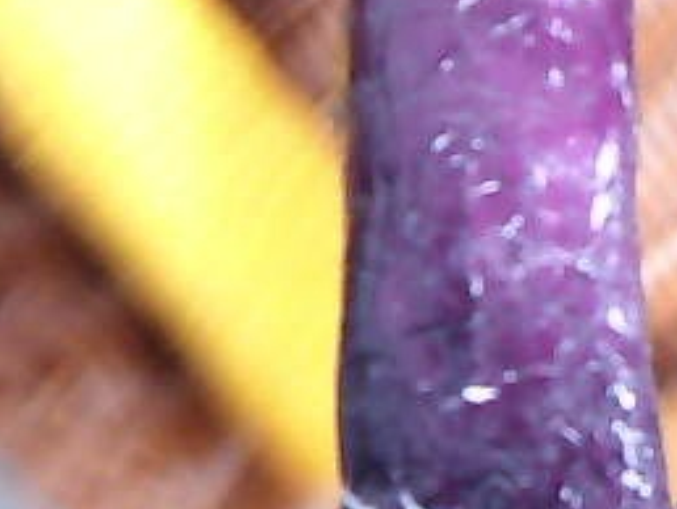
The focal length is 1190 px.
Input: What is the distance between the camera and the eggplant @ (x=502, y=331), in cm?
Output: 10.1 cm
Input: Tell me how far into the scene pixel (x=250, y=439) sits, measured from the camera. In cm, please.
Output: 26.1 cm
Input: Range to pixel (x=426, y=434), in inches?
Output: 4.0 in
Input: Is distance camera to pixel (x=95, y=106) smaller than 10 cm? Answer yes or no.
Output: no
